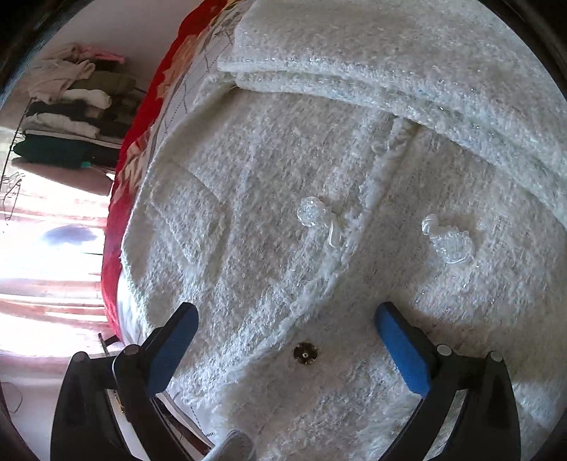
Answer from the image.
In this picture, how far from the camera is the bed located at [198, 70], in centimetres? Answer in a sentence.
It's about 25.3 cm away.
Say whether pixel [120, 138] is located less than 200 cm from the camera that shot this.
yes
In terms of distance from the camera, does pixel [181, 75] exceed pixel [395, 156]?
yes
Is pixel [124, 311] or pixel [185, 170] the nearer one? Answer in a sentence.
The closer one is pixel [185, 170].
